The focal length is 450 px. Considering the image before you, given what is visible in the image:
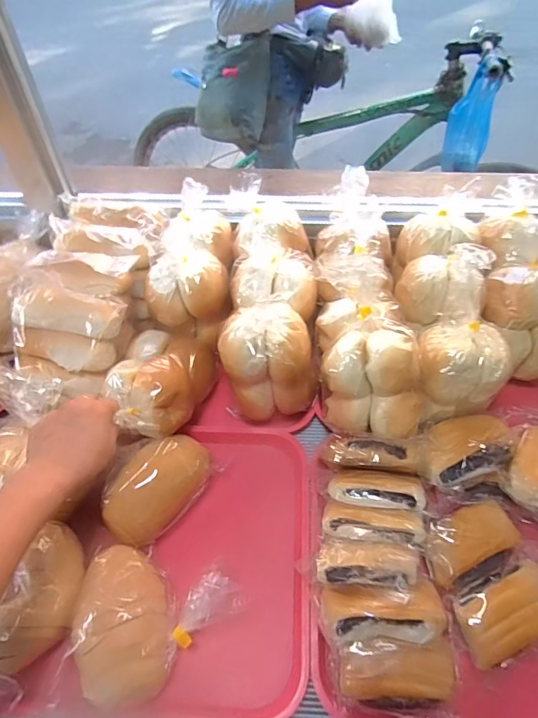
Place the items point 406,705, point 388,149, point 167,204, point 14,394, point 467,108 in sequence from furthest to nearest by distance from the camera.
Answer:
point 388,149, point 467,108, point 167,204, point 14,394, point 406,705

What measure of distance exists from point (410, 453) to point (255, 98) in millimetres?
1157

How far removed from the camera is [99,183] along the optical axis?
834mm

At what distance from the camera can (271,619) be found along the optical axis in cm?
48.4

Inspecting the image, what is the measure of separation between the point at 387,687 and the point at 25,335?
54.8 centimetres

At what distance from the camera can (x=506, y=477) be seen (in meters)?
0.507

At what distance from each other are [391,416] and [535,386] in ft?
0.842

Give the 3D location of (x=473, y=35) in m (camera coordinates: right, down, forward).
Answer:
(0.532, -0.842, 1.184)

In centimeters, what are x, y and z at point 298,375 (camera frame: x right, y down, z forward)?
(3.6, 2.0, 54.6)

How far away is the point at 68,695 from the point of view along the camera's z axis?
0.420m

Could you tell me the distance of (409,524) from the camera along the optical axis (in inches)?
19.14

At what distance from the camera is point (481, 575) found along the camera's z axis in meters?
0.480

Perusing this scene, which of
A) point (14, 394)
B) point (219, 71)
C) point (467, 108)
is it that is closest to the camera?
point (14, 394)

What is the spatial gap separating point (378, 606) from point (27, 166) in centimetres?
70.4

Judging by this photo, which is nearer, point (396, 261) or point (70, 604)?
point (70, 604)

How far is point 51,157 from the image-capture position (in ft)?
2.116

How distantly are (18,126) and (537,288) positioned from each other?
0.704m

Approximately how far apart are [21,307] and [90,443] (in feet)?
0.771

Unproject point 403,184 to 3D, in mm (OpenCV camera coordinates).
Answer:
(247, -320, 834)

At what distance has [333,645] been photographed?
0.435 meters

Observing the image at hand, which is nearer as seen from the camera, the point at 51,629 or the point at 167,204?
the point at 51,629

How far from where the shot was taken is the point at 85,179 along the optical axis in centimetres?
83.9

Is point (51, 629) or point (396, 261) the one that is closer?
point (51, 629)
